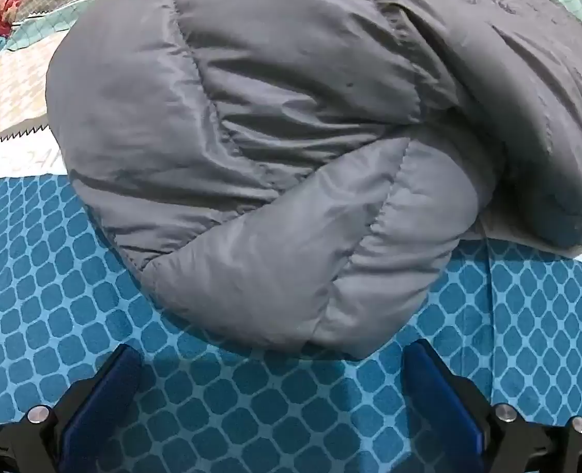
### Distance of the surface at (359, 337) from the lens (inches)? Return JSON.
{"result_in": 3.7}

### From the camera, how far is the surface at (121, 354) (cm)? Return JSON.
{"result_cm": 8.7}

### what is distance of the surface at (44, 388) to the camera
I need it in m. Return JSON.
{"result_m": 0.082}

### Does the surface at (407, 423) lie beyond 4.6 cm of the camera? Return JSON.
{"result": true}

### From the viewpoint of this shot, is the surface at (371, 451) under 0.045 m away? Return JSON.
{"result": false}

